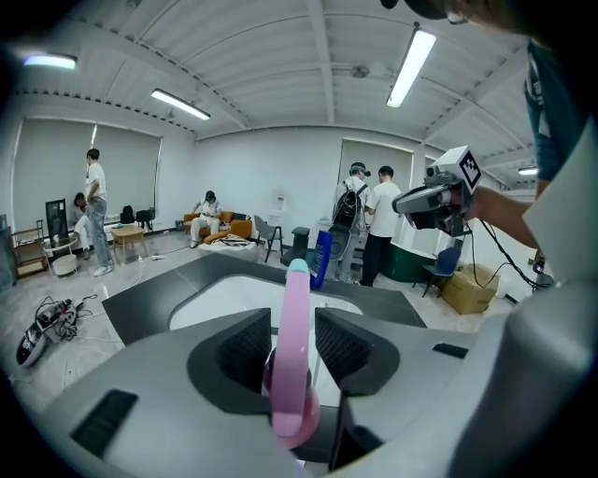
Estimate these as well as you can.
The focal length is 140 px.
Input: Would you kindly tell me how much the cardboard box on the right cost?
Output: Sorry, I can't tell from the photo.
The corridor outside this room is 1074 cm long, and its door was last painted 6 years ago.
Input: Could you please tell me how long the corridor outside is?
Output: It is 1074 cm long.
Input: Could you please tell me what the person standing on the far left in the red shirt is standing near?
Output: The person standing on the far left is actually wearing a white shirt, not a red one, and is near a small wooden table.
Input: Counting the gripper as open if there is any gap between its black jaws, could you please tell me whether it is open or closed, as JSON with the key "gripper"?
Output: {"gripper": "open"}
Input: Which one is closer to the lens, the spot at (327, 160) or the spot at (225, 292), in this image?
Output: The spot at (225, 292).
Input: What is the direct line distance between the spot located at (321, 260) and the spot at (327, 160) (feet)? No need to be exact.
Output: Approximately 10 feet.
